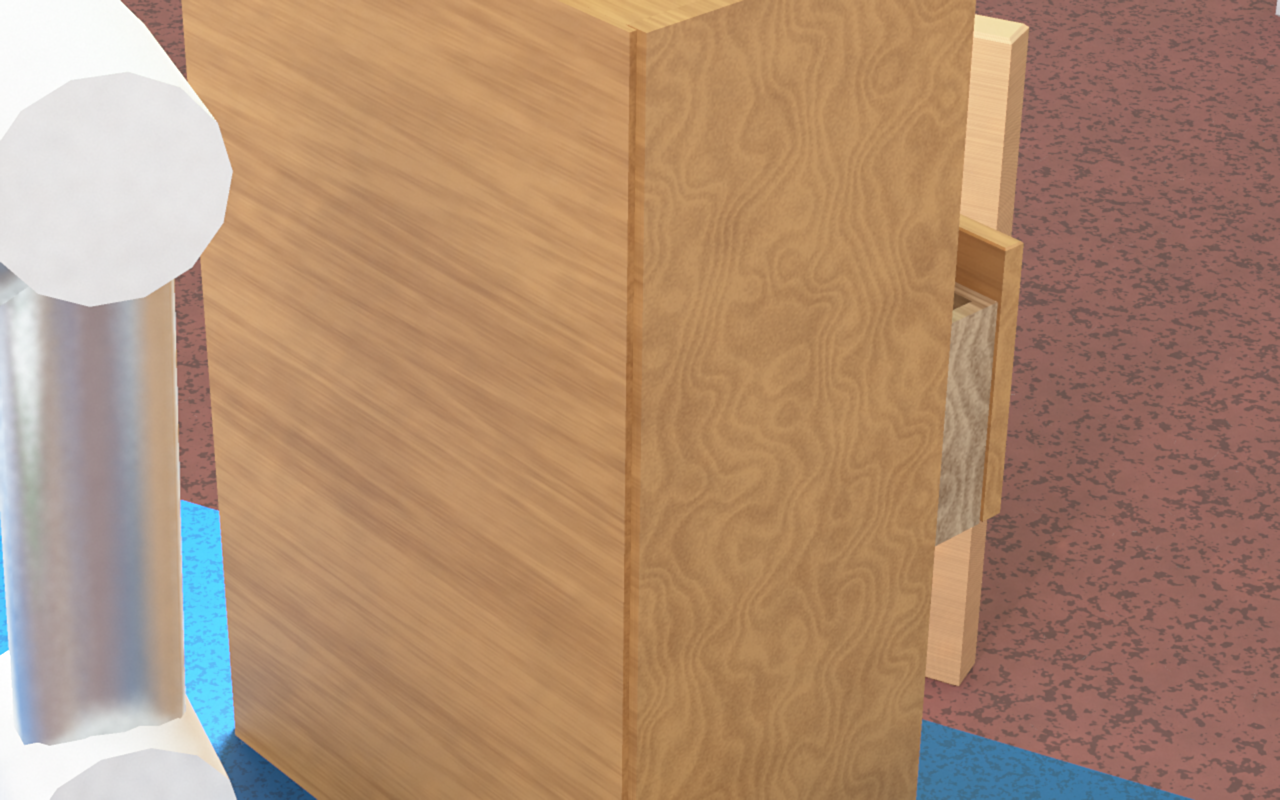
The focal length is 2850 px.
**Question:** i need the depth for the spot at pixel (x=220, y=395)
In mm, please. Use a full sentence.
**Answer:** The spot at pixel (x=220, y=395) sits 1355 millimetres from the camera.

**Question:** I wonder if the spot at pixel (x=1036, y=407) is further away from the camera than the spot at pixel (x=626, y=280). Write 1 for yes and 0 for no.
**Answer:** 1

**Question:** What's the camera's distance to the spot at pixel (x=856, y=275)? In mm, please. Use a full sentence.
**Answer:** Relative to the camera, the spot at pixel (x=856, y=275) sits at a depth of 1169 millimetres.

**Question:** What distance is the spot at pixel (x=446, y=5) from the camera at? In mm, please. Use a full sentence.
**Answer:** The spot at pixel (x=446, y=5) is at a depth of 1113 millimetres.

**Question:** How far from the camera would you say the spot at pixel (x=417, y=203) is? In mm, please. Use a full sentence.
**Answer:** The distance from the camera to the spot at pixel (x=417, y=203) is 1174 millimetres.

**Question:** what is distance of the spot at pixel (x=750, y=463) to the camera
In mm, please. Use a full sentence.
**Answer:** Along the camera's viewing axis, the spot at pixel (x=750, y=463) is 1170 millimetres out.

